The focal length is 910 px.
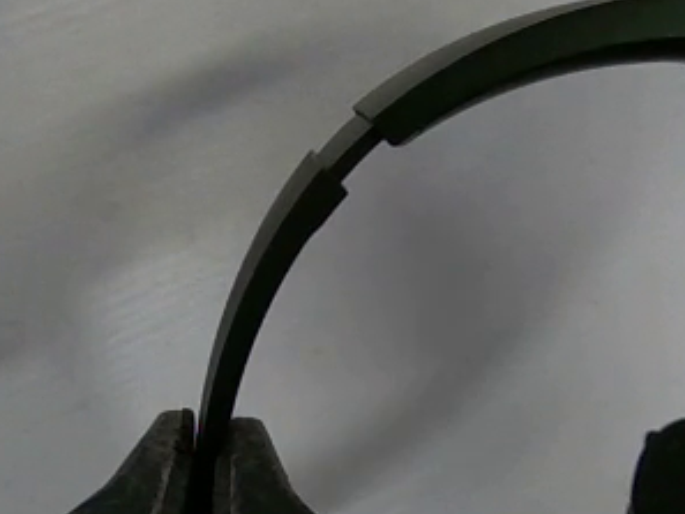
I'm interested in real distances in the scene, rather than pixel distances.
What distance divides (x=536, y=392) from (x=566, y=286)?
0.030 metres

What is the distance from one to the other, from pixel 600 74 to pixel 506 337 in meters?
0.069

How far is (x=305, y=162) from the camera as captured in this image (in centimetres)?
12.3

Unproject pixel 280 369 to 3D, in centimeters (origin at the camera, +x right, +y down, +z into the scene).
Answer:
(-1.5, 2.7, 21.3)

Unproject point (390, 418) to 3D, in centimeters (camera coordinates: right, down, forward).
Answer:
(1.2, 4.2, 23.3)

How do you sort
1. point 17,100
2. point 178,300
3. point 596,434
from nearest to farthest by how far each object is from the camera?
point 17,100
point 178,300
point 596,434

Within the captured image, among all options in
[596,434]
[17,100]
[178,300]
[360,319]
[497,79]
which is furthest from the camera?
[596,434]

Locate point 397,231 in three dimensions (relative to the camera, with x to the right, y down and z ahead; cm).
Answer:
(1.3, -0.6, 21.7)

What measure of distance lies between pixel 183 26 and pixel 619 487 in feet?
0.626

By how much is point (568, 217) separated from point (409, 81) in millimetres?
133

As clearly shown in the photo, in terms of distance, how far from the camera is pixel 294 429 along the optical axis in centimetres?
22.0

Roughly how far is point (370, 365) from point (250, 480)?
11.6cm

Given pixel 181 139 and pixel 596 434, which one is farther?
pixel 596 434

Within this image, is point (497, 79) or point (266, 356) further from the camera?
point (266, 356)

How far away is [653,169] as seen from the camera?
24.9 cm

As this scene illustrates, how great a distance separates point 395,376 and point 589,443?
0.074 m

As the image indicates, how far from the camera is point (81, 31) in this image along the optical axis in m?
0.172

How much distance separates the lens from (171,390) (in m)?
0.201

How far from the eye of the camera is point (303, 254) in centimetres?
20.8

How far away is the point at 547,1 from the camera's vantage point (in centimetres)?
21.9

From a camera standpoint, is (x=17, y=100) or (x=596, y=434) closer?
(x=17, y=100)

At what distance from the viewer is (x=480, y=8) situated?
0.694 feet

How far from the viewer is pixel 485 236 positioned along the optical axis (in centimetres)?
23.0
